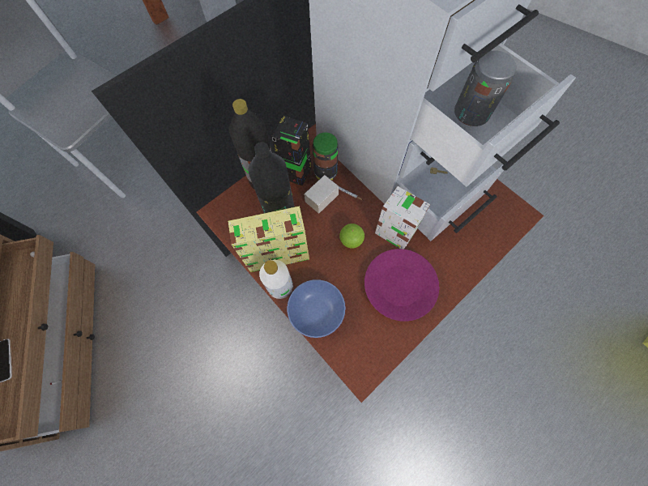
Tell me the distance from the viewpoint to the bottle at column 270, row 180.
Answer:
approximately 80.6 centimeters
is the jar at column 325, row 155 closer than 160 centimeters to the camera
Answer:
yes
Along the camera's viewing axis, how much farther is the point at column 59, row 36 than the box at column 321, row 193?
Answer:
approximately 66.7 centimeters
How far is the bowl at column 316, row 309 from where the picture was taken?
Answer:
approximately 93.9 centimeters
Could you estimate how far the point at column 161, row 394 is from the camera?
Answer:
approximately 164.2 centimeters
